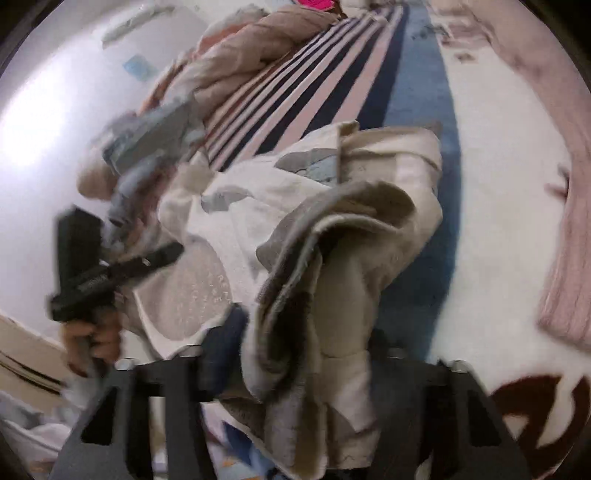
**Depth-wise, the surface at (377, 248) or the surface at (336, 61): which comes first?**
The surface at (377, 248)

**Please tell me the depth of the surface at (426, 309) as seen from the camera. [mm]**
90 millimeters

**Of the surface at (282, 112) and the surface at (298, 71), which one is farther from the camera?**
The surface at (298, 71)

**What distance is the surface at (312, 345) from the camera at in mm?**
76 millimeters

